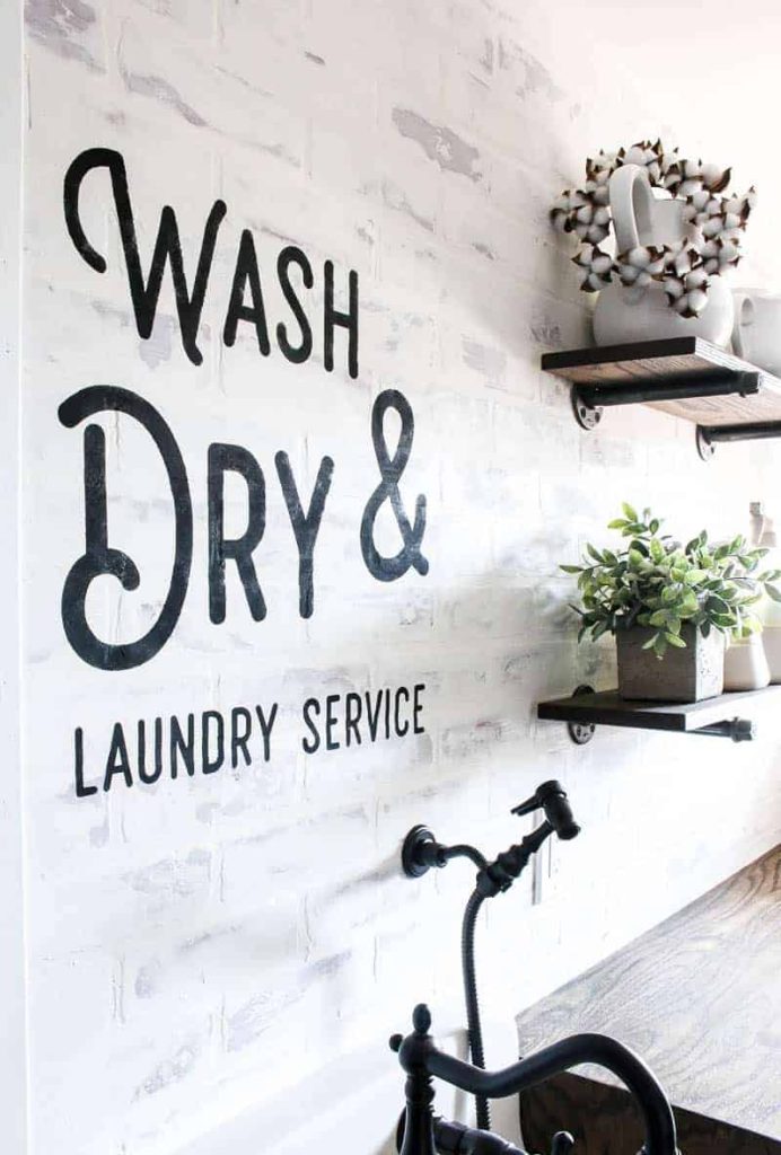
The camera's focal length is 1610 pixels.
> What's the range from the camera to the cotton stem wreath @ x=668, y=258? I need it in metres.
2.041 metres
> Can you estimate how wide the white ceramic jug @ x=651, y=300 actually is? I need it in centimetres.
15.8 centimetres
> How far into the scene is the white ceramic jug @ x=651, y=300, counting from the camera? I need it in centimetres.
208.8 centimetres
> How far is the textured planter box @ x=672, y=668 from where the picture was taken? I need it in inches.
81.4 inches
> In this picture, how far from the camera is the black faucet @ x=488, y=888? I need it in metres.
1.835 metres
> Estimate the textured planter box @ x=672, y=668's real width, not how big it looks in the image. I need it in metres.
0.136 metres
